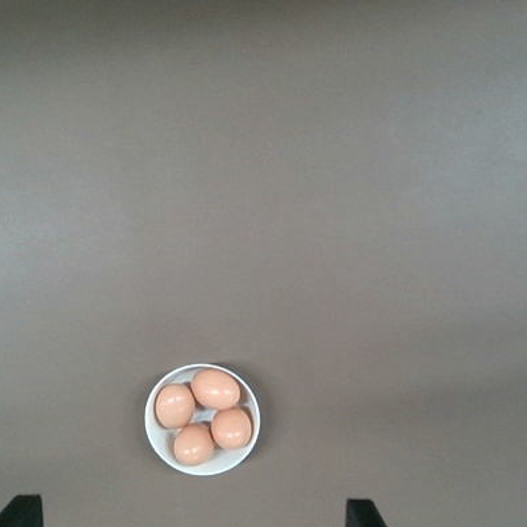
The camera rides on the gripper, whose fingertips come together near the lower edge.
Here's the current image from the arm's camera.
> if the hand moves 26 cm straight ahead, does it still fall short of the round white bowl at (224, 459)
yes
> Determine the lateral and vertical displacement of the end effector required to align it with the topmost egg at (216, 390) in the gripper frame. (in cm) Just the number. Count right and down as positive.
(-0.2, 5.1)
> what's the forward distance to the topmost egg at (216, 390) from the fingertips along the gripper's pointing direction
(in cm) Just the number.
35.9
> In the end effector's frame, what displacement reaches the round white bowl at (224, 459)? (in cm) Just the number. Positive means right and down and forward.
(0.6, 12.6, 36.1)
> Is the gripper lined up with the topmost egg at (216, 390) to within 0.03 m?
no
